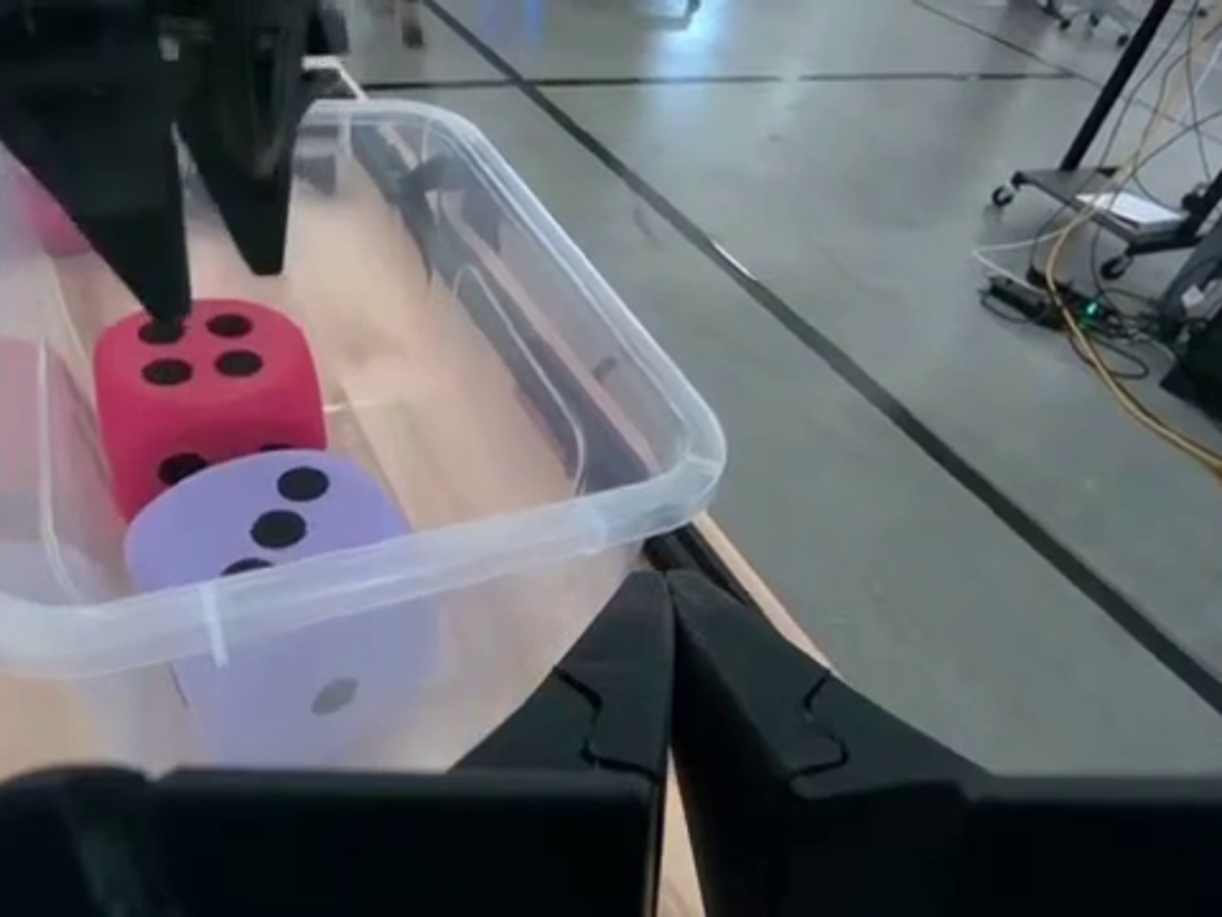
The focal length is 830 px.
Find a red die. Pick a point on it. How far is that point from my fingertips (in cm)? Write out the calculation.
Where the fingertips would meet: at (668, 602), depth ≈ 10.9 cm
Red die: at (210, 383), depth ≈ 30.8 cm
Forward = object depth − fingertip depth = 30.8 − 10.9 = 19.9 cm
Right of the fingertips ≈ -15.1 cm
Down from the fingertips ≈ -4.8 cm
Total distance = √(forward² + right² + down²) = √(19.9² + (-15.1)² + (-4.8)²) = 25.4 cm
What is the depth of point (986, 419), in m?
2.07
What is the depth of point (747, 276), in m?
2.37
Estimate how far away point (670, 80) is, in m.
3.48
